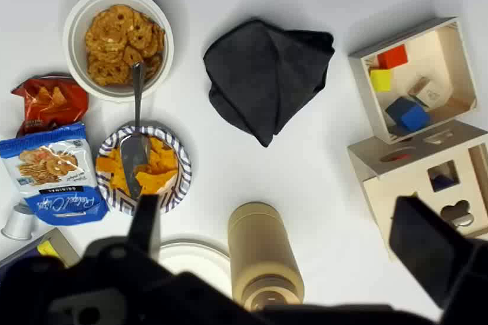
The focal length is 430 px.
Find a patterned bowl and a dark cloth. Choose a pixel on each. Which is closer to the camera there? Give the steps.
Patterned bowl: pixel (120, 202), depth ≈ 68.3 cm
Dark cloth: pixel (267, 62), depth ≈ 61.7 cm
Comparison: 61.7 < 68.3
Answer: dark cloth
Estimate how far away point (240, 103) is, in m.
0.63
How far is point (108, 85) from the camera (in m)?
0.63
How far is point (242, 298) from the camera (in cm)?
51.3
